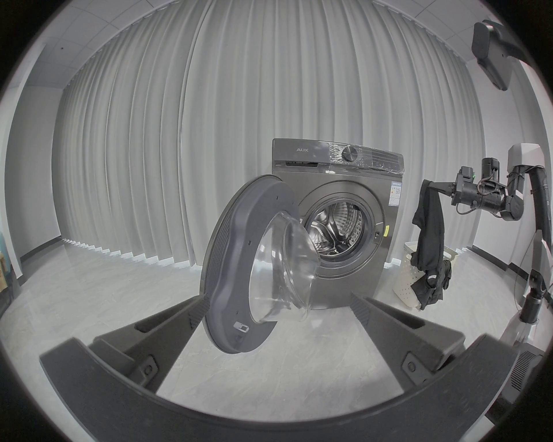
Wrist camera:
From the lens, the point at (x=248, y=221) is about 23 cm away.
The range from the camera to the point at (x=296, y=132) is 94 cm.
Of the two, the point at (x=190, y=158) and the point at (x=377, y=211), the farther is the point at (x=190, y=158).
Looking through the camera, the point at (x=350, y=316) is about 70 cm away.
